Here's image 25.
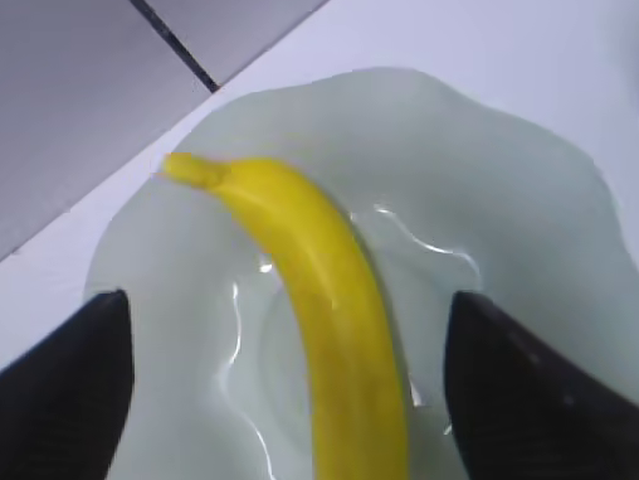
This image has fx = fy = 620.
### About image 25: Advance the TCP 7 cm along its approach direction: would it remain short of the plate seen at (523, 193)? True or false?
True

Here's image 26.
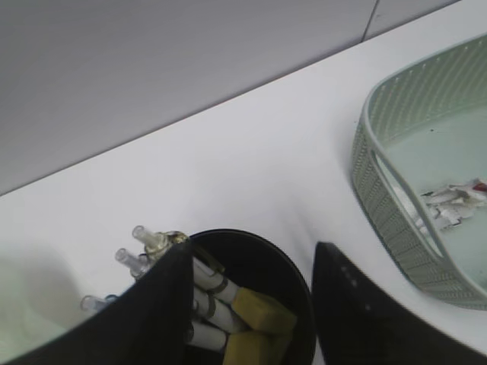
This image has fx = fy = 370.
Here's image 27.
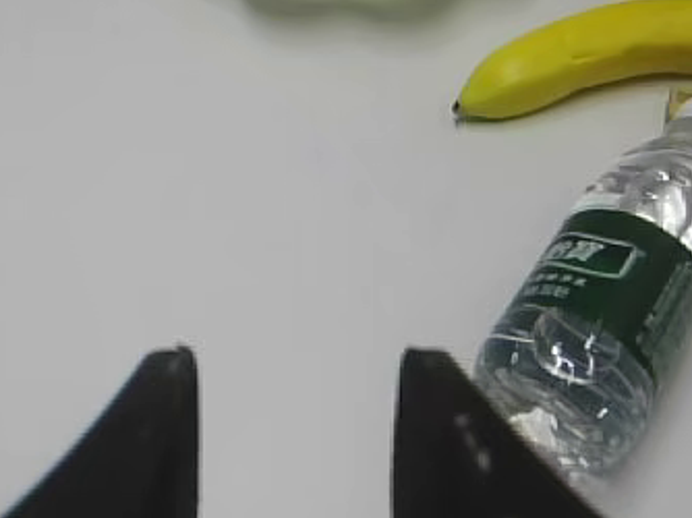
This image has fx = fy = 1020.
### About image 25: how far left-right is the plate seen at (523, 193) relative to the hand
8.9 cm to the right

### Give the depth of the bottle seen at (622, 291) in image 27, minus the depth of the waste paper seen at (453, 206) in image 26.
8.1 cm

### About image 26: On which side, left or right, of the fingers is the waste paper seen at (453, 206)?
Right

